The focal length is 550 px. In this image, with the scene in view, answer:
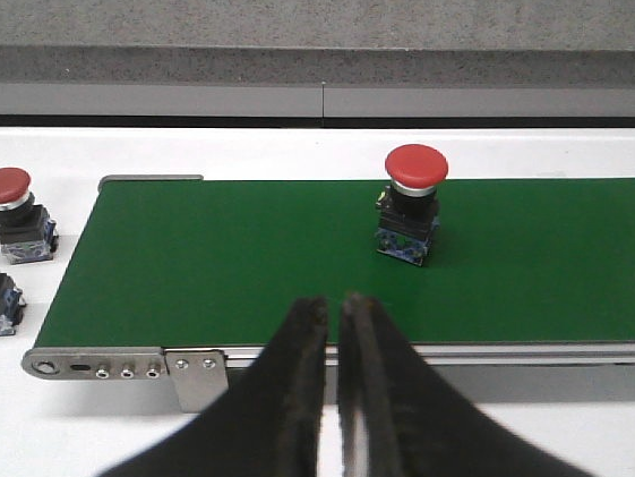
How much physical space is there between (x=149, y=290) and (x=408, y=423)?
294 millimetres

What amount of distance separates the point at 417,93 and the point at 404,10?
0.084m

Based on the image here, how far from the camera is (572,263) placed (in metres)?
0.361

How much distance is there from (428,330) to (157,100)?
0.380m

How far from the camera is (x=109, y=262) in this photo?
35.8cm

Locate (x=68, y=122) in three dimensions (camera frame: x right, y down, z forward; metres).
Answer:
(-0.255, -0.119, 0.575)

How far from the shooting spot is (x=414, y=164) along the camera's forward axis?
33.8 cm

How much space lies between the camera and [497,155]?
0.541m

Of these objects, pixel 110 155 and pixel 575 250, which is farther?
pixel 110 155

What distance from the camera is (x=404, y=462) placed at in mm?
65

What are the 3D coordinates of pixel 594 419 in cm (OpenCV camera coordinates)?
(18.0, 11.7, 36.6)

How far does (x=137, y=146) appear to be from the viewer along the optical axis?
1.802 feet

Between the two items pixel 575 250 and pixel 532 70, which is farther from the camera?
pixel 532 70

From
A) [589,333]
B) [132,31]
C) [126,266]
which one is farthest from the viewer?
[132,31]

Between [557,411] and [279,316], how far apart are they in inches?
7.66

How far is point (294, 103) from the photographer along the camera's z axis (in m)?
0.572

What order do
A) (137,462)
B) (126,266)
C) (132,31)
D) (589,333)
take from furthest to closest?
(132,31) → (126,266) → (589,333) → (137,462)

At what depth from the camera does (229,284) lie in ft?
1.141

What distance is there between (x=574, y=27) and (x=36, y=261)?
539 mm

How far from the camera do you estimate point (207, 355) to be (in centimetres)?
31.6

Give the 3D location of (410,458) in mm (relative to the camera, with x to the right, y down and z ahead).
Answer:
(11, 25, 65)

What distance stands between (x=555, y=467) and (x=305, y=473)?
0.098 ft

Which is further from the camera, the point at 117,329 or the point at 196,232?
the point at 196,232
